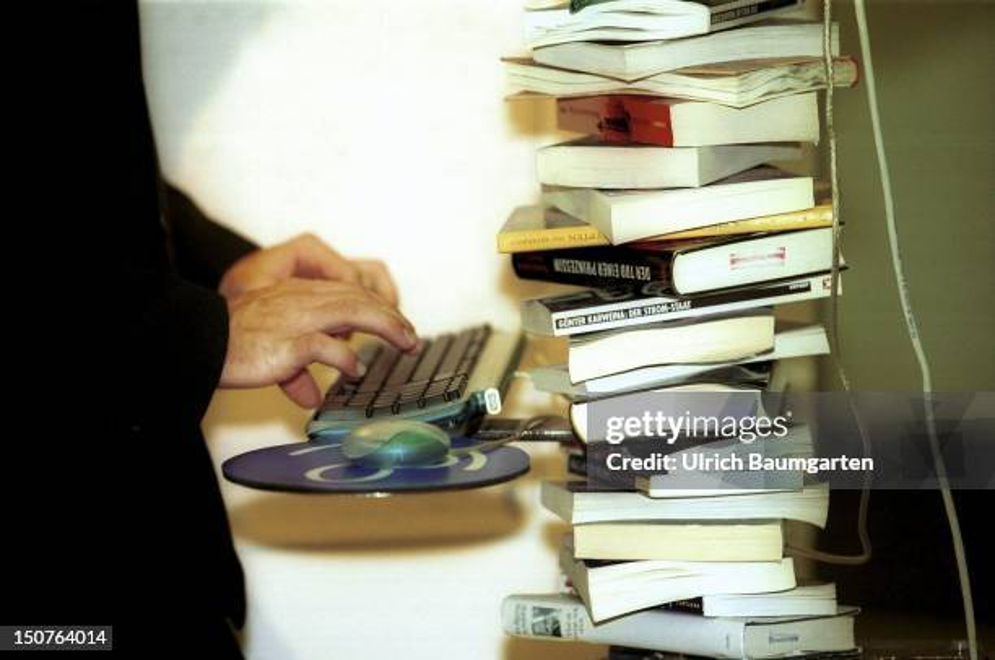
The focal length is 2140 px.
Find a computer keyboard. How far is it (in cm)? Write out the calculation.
Position in the image: (423, 382)
Edge pixels: (311, 421), (519, 353)
Span in pixels = √((519 − 311)² + (421 − 353)²) = 219 px
Actual span ≈ 15.0 cm
Depth = focal length × actual span / span in pixels = 2140 × 15.0 / 219 = 146.6 cm
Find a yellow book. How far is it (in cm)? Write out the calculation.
Position in the image: (586, 236)
Edge pixels: (498, 236), (829, 220)
Span in pixels = √((829 − 498)² + (236 − 220)²) = 331 px
Actual span ≈ 21.6 cm
Depth = focal length × actual span / span in pixels = 2140 × 21.6 / 331 = 139.6 cm
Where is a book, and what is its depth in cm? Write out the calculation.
Position in the image: (686, 80)
Edge pixels: (508, 83), (855, 80)
Span in pixels = √((855 − 508)² + (83 − 80)²) = 347 px
Actual span ≈ 21.8 cm
Depth = focal length × actual span / span in pixels = 2140 × 21.8 / 347 = 134.4 cm
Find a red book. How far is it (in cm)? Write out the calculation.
Position in the image: (686, 119)
Edge pixels: (556, 119), (816, 122)
Span in pixels = √((816 − 556)² + (122 − 119)²) = 260 px
Actual span ≈ 16.5 cm
Depth = focal length × actual span / span in pixels = 2140 × 16.5 / 260 = 135.8 cm
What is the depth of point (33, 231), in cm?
144.6
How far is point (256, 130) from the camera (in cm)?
180.6
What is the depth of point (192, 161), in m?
1.82
